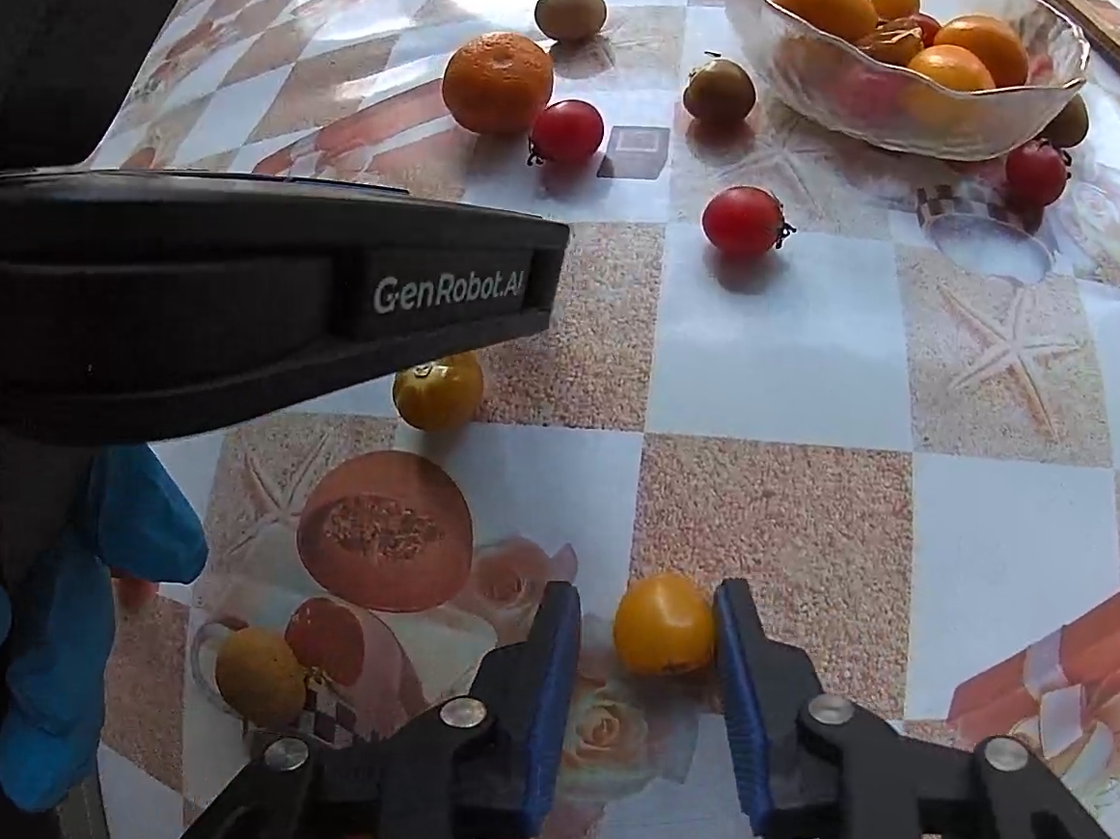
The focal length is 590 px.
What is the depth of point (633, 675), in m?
0.125
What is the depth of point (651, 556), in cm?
13.3
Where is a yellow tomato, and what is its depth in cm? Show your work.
Pixel: (665, 626)
Opposite edges: (660, 574), (666, 672)
Apparent size = sqrt((666 - 660)^2 + (672 - 574)^2) = 98 px
Physical size: about 2.0 cm
Depth = focal length * physical size / apparent size = 590 * 2.0 / 98 = 12.0 cm
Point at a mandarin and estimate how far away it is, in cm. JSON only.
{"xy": [499, 77], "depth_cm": 15.3}
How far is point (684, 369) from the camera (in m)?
0.146
